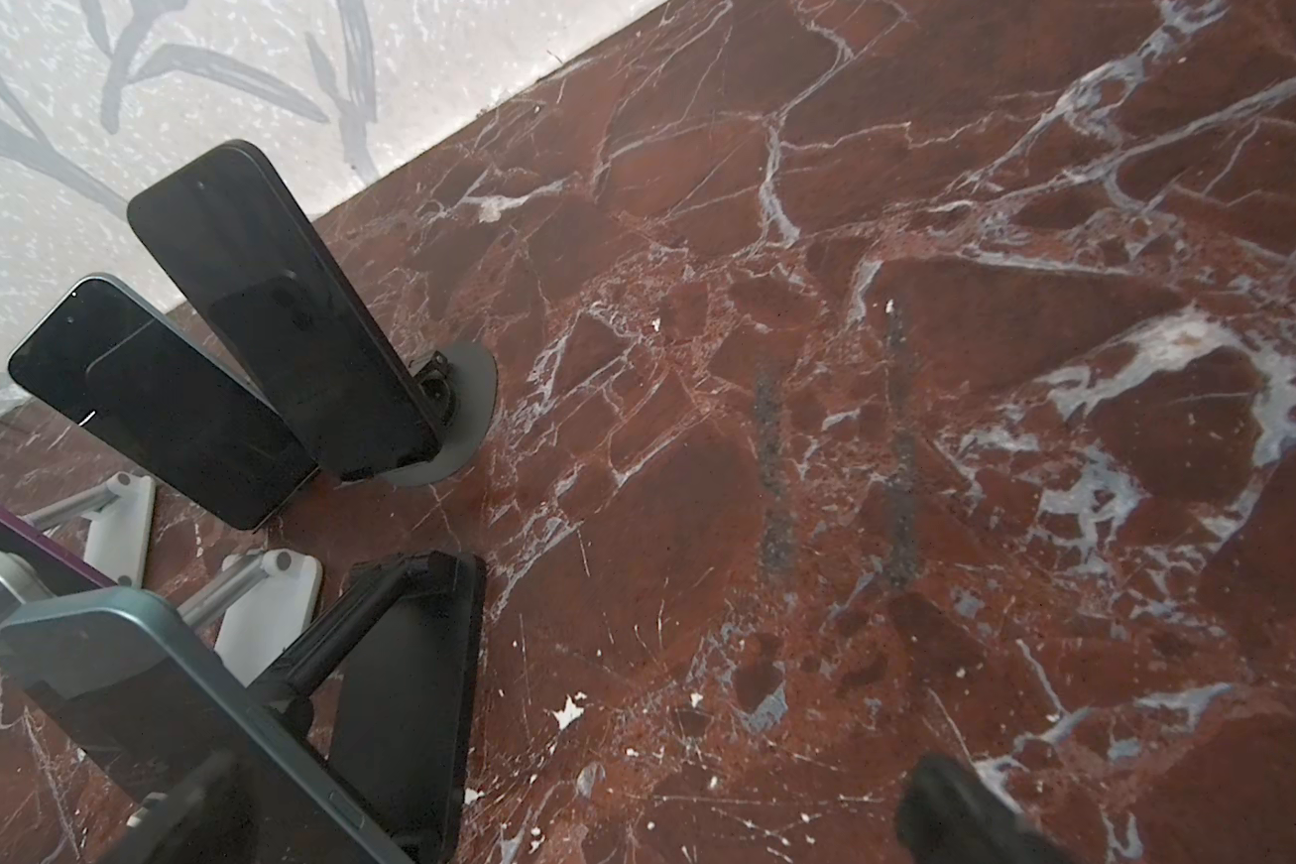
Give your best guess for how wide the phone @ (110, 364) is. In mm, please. around 68 millimeters
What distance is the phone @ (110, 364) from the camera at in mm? around 342 millimeters
